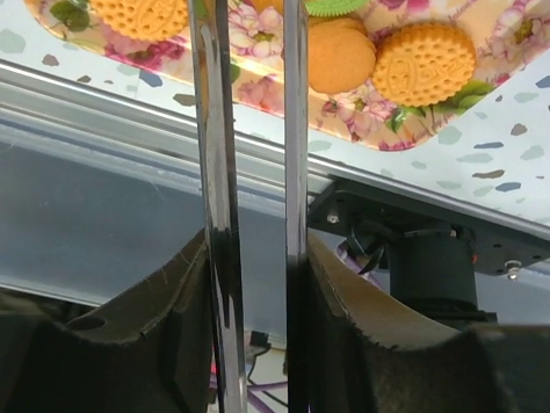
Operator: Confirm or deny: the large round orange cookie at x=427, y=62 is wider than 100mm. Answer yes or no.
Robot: No.
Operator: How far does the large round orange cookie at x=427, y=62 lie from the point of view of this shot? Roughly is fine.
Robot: ~206mm.
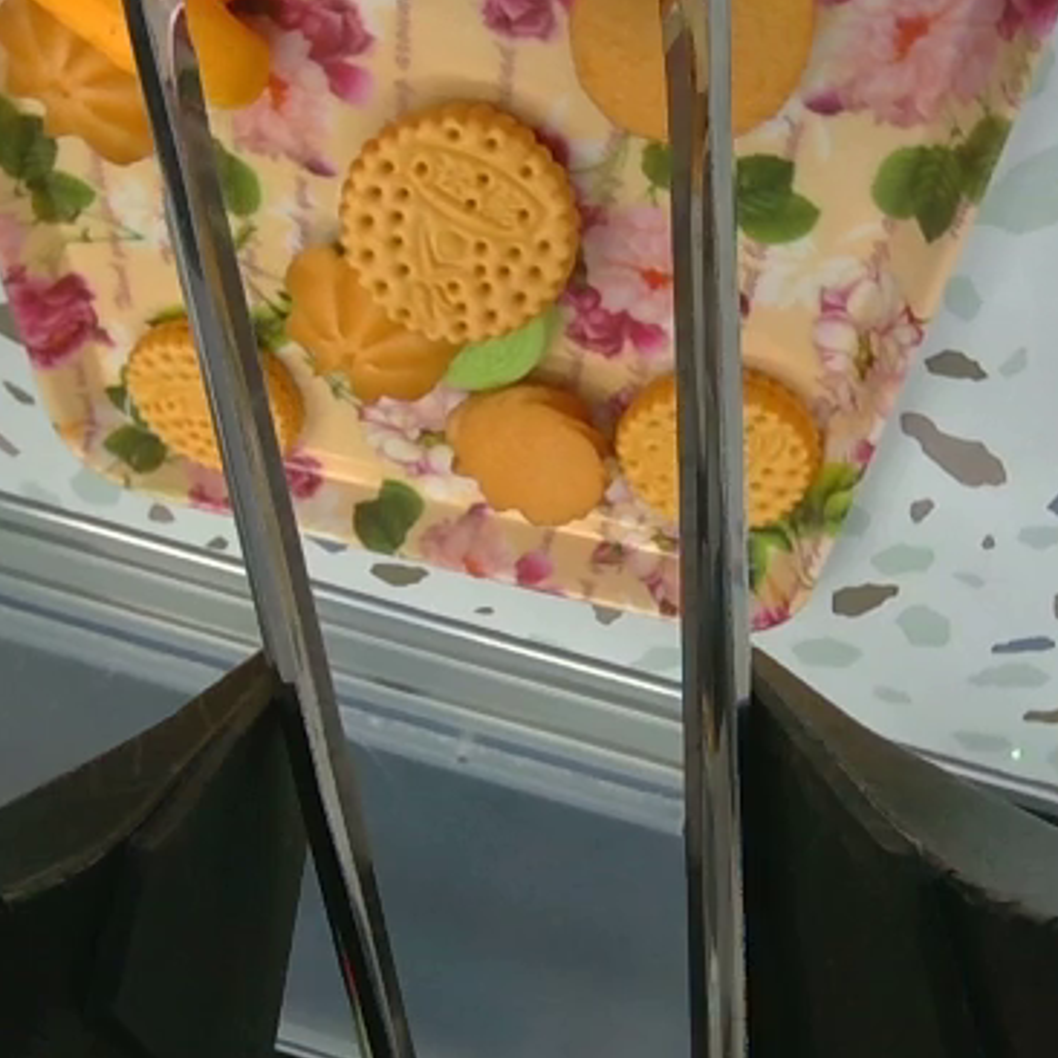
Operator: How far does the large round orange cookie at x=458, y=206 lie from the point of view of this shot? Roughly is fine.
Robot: ~225mm.
